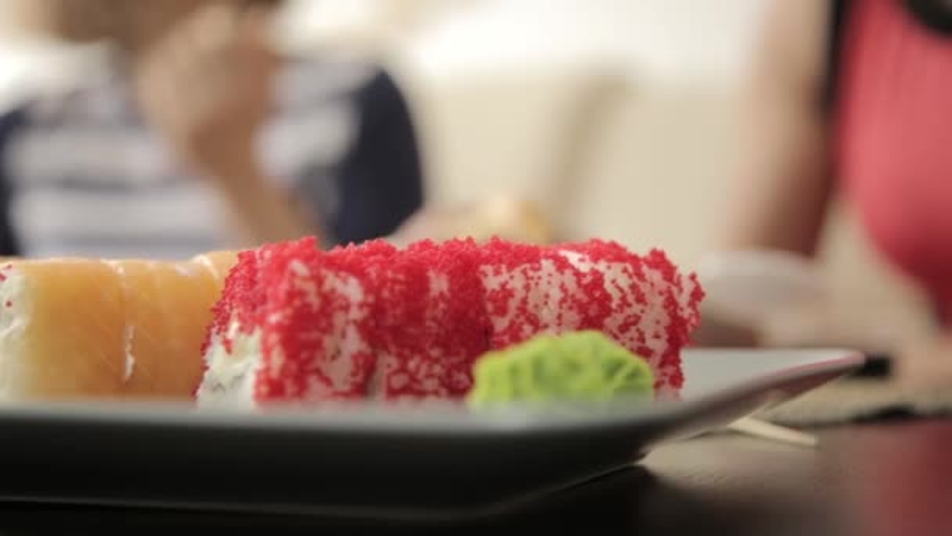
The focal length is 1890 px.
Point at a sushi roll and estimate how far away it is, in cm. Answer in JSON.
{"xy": [428, 315], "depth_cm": 42.8}
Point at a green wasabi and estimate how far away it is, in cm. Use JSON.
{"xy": [561, 372], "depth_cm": 38.9}
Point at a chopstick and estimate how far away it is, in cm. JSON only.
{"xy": [772, 431], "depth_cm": 54.6}
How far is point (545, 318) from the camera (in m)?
0.439
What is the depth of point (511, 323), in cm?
43.5
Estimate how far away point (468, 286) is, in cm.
43.4
